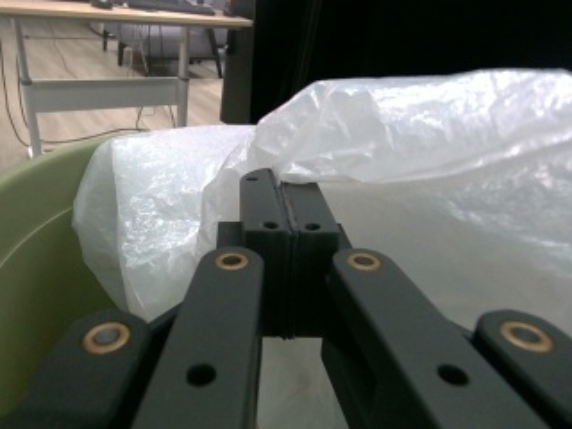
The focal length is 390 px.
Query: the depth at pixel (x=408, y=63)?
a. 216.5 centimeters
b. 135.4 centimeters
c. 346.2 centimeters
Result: b
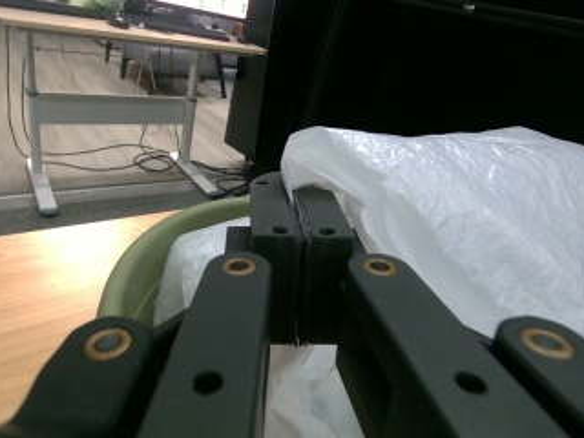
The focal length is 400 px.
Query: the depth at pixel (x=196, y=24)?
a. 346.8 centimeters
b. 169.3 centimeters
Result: b
